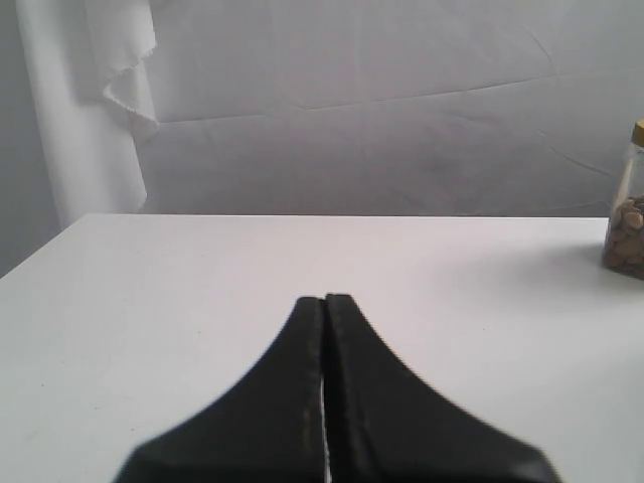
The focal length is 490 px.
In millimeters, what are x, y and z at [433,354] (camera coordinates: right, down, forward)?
(95, 114, 417)

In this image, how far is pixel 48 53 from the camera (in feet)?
2.341

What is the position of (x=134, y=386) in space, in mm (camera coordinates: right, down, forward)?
(-150, 135, 402)

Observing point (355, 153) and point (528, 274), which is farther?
point (355, 153)

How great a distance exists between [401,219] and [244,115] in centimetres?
32.5

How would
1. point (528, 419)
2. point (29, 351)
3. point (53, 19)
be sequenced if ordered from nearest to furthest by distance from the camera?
1. point (528, 419)
2. point (29, 351)
3. point (53, 19)

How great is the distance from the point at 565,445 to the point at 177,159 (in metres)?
0.693

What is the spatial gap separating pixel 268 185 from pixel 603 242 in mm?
510

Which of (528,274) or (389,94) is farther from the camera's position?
(389,94)

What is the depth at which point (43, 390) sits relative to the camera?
0.403m

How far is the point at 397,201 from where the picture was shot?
866 mm

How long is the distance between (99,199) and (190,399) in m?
0.530

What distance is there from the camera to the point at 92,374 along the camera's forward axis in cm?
41.8

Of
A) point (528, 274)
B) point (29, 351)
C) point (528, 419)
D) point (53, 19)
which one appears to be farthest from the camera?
point (53, 19)

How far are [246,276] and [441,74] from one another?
17.95 inches

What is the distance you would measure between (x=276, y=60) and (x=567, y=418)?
2.025ft

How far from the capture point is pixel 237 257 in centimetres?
58.6

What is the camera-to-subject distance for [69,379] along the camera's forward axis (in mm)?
413

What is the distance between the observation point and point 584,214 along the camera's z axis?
880mm

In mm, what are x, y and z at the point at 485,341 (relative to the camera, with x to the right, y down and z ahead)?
(143, 106, 430)

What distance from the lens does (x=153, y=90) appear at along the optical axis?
0.791m

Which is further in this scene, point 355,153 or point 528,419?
point 355,153

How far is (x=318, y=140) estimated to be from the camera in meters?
0.823
